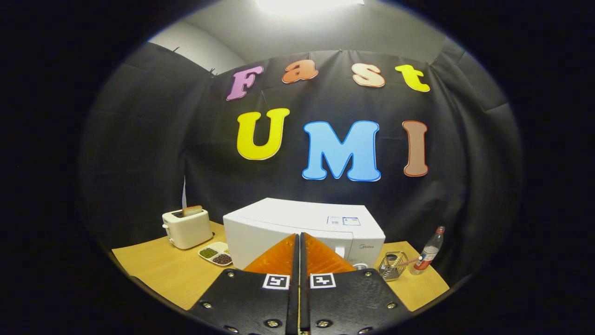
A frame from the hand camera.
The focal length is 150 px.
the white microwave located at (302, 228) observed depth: 32.0 cm
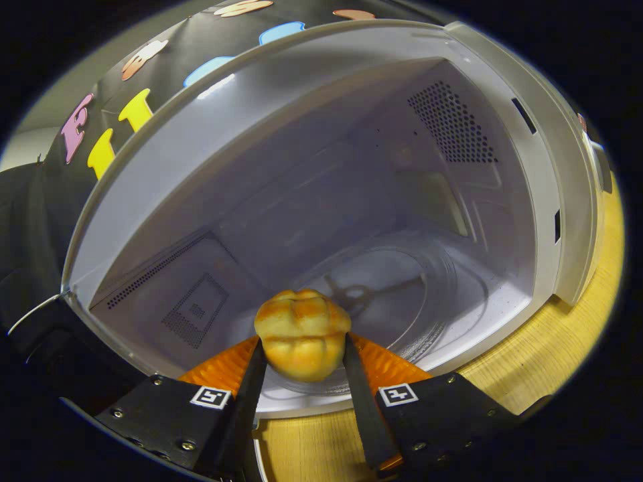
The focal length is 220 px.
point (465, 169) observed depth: 12.0 cm
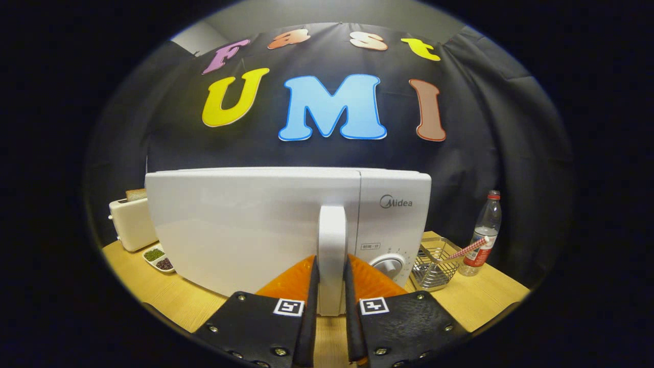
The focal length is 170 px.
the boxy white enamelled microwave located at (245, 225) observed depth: 13.6 cm
